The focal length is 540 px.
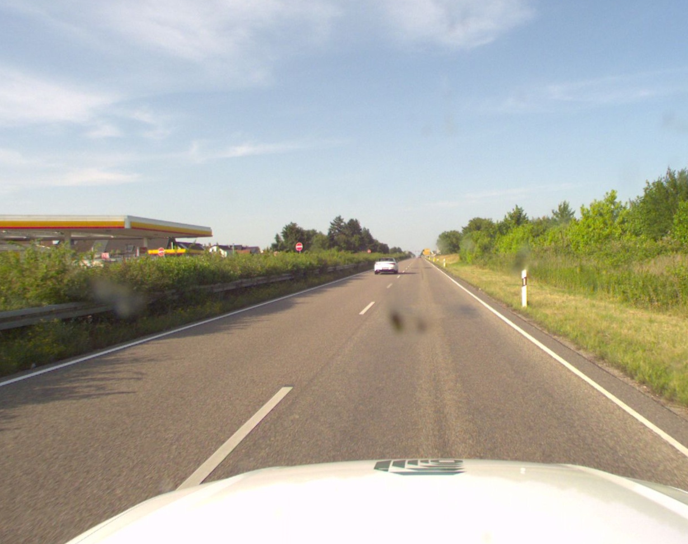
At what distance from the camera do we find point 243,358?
8552 millimetres

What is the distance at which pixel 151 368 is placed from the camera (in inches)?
316

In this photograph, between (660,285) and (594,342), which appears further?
(660,285)

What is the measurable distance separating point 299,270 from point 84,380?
2030 cm

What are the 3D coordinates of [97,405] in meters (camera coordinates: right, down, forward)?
(-2.57, 1.39, 6.22)

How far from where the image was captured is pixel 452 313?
1433cm

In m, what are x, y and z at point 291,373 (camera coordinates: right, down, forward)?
(-0.64, 1.32, 7.38)

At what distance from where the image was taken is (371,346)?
931 cm

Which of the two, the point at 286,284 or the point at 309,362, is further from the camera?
the point at 286,284

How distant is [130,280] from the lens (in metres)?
12.7

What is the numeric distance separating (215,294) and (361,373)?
10.8 m

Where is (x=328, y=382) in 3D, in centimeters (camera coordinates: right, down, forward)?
(-15, 133, 679)

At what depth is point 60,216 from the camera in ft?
151

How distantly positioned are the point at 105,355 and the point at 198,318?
4788 mm

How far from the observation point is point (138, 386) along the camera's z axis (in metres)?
6.95

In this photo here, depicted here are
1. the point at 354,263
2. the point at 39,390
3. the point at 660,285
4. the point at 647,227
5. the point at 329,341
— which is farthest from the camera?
the point at 354,263

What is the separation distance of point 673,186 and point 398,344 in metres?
29.4

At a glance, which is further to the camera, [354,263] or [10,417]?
[354,263]

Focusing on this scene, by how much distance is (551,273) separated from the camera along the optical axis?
27969 millimetres

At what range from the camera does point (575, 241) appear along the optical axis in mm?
41682

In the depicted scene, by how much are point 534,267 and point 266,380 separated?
29.1m

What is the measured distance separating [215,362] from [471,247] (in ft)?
215

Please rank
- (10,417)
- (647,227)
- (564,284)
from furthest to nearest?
(647,227), (564,284), (10,417)
